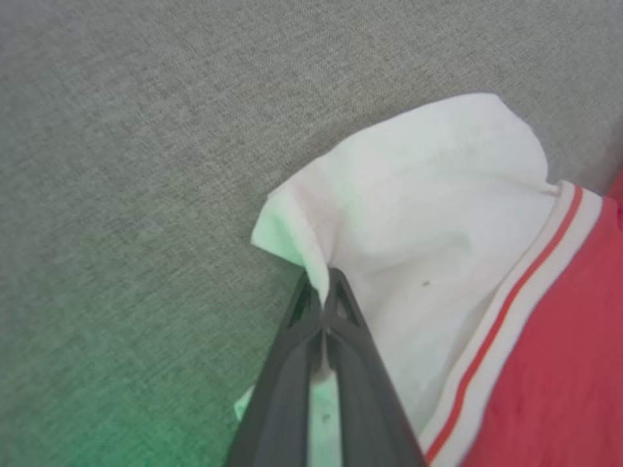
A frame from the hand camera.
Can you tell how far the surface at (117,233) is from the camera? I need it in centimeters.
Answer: Roughly 9.7 centimeters.
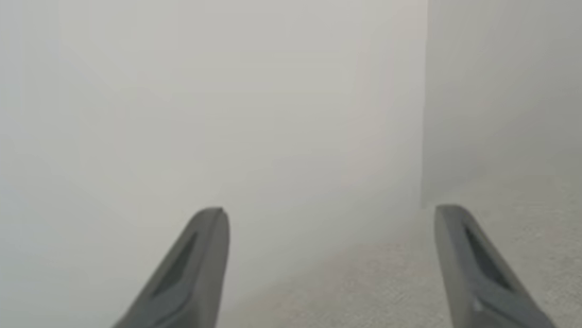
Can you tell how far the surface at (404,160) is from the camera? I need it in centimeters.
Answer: Roughly 70.1 centimeters.
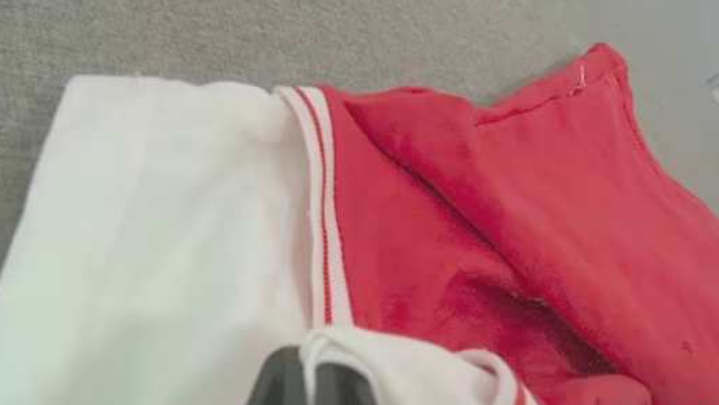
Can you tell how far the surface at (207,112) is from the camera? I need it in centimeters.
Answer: Roughly 14.4 centimeters.
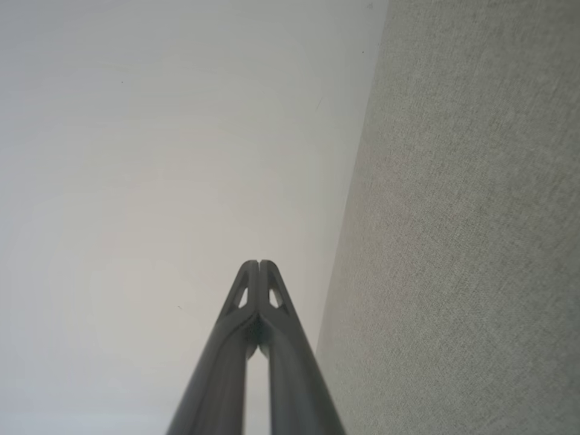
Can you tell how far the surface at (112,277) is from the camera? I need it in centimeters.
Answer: Roughly 64.4 centimeters.
